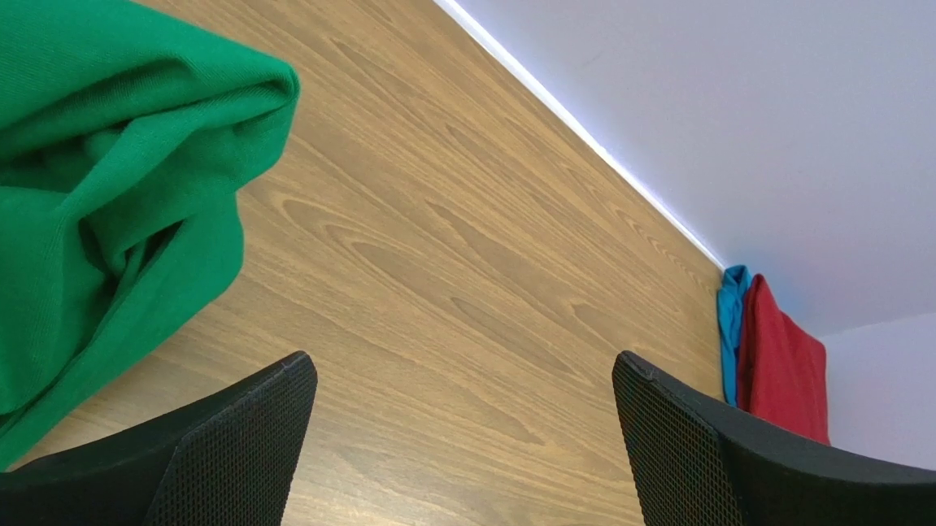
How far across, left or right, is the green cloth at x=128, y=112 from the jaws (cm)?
left: 10.3 centimetres
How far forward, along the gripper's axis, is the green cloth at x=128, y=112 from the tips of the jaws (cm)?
6.6 centimetres
